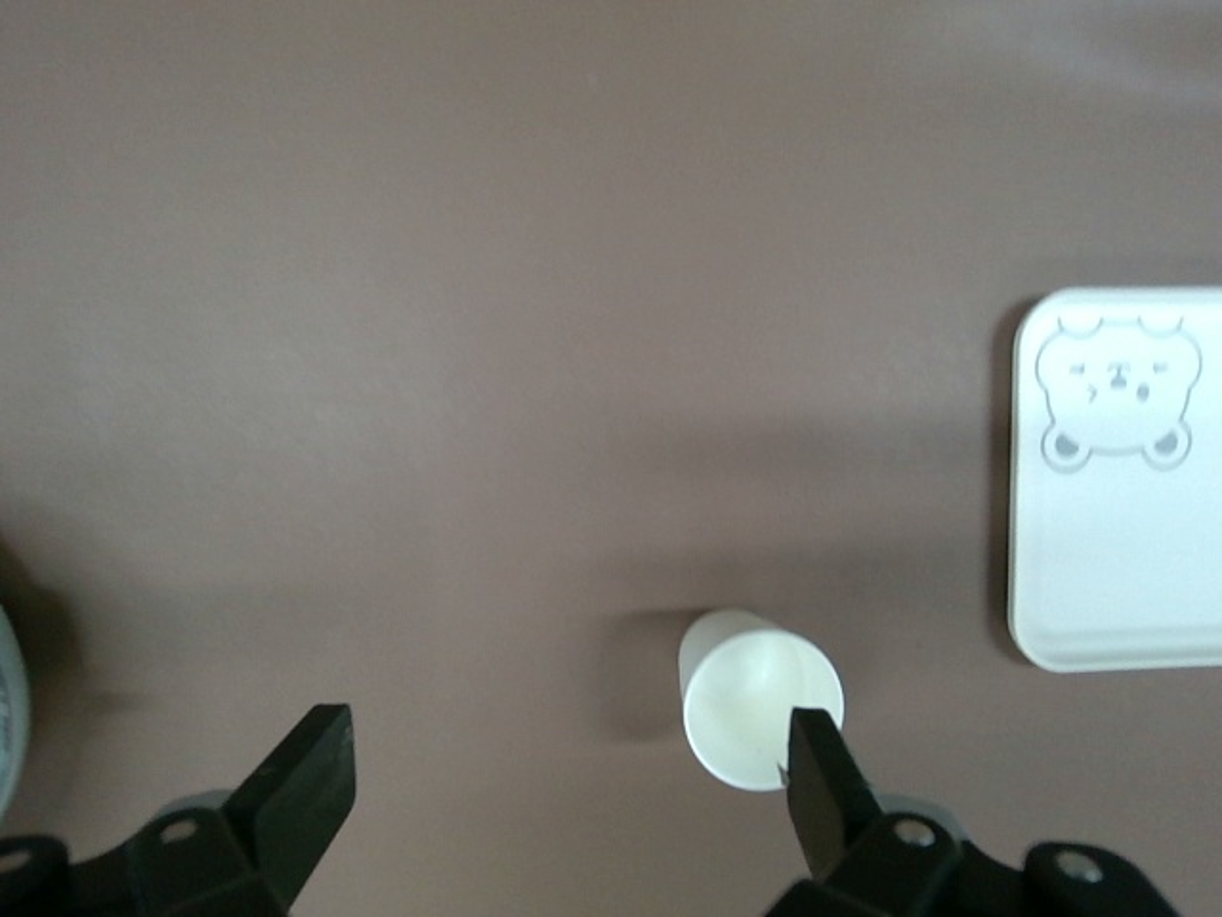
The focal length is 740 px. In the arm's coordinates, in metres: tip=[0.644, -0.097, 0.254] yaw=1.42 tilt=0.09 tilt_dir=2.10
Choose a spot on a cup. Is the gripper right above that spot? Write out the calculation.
Cup: at (749, 669)
Going straight down, the gripper lands at: (569, 562)
Error right in the image ~ 0.084 m
Error up in the image ~ -0.042 m
Image right, in the arm's axes = (cos(yaw), sin(yaw)) = (cos(1.42), sin(1.42)) = (0.150, 0.989)
Image up, in the arm's axes = (-sin(yaw), cos(yaw)) = (-0.989, 0.150)
Move = error right * image right + error up * image up = 0.084 * (0.150, 0.989) + (-0.042) * (-0.989, 0.150) = (0.054, 0.077) m
Target = tip + move = (0.644, -0.097) + (0.054, 0.077) = (0.698, -0.020) m
Distance to move = sqrt(0.054**2 + 0.077**2) = 0.094 m
Lined up (within 0.02 m)? 0.094 >= 0.02, so no
